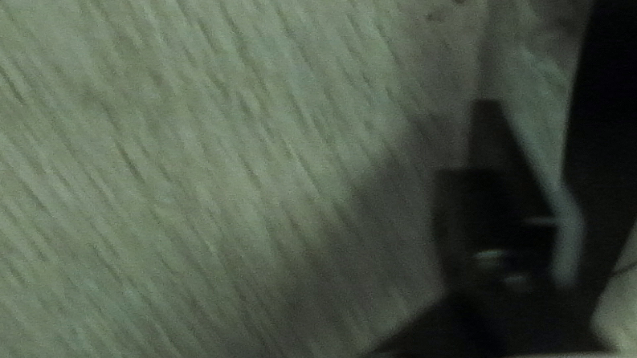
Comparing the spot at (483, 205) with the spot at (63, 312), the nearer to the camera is the spot at (483, 205).
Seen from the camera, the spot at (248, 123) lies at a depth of 160 millimetres.
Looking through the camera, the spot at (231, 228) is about 169 millimetres away.
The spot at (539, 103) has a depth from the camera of 164 millimetres.
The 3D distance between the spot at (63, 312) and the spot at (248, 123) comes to 55 millimetres.
